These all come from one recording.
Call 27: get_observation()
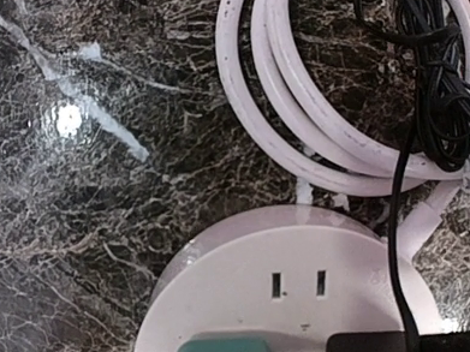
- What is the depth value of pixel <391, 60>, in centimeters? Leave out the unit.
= 13.2
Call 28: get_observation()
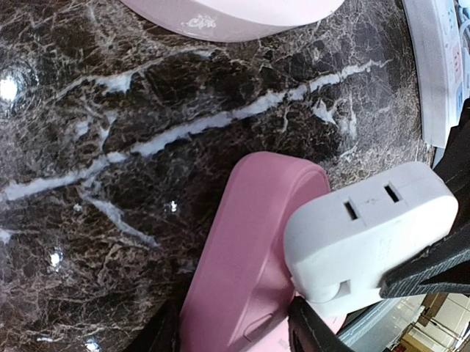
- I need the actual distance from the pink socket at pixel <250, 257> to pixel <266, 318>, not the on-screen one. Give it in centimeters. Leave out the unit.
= 2.6
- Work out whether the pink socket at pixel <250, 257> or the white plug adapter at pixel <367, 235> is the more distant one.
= pink socket
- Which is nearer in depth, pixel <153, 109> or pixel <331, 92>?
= pixel <153, 109>
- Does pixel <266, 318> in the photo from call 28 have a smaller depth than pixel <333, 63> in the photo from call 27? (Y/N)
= Y
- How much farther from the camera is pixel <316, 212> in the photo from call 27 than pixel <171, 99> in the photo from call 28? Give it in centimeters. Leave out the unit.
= 4.2
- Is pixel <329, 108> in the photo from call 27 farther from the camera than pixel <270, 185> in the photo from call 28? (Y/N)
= Y
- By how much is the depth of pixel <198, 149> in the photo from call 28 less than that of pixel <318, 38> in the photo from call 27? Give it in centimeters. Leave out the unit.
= 3.7
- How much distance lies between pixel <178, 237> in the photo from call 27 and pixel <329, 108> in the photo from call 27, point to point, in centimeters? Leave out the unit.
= 6.5
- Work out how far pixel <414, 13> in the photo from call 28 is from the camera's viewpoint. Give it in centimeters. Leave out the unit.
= 12.7
